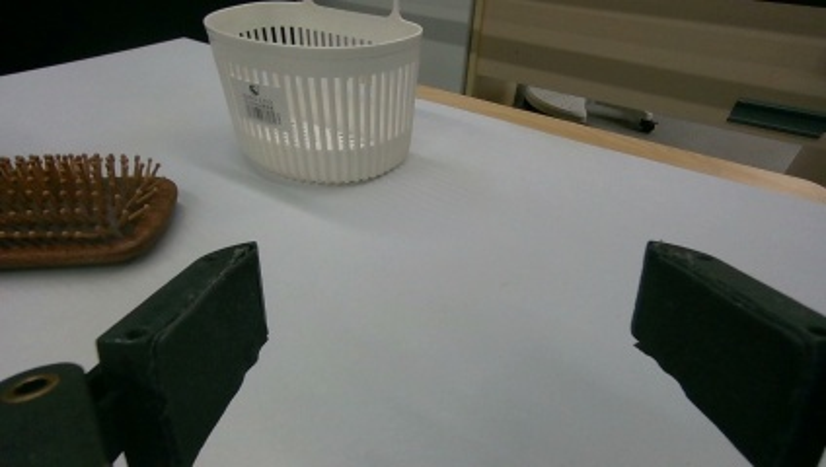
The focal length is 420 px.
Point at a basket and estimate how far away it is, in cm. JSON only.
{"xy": [318, 88], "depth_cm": 26.7}
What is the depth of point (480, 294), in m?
0.237
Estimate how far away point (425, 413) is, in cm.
18.0
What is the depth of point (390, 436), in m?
0.171
